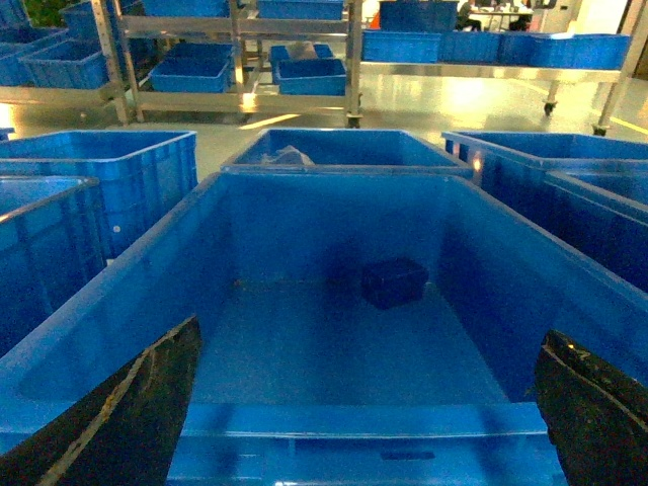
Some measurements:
**Question:** Give me the range from the camera to point (42, 383). Roughly is fine.
**Answer:** 173 mm

**Question:** Give me the range from the camera to point (498, 466). Roughly is fine.
**Answer:** 154 mm

**Question:** Give me the range from the camera to point (568, 424). Roughly is fine.
**Answer:** 87 mm

**Question:** Give me the range from the camera to point (146, 377). Roughly is fine.
**Answer:** 79 mm

**Question:** Give me the range from the camera to point (412, 136). Roughly is fine.
**Answer:** 889 mm

**Question:** Give me the range from the camera to point (482, 224). Roughly is fine.
**Answer:** 428 mm

**Question:** Give me the range from the camera to point (441, 241). Roughly is fine.
**Answer:** 542 mm

**Question:** How far does point (42, 383) sit from point (441, 241)? Roughly is fine.
**Answer:** 461 mm

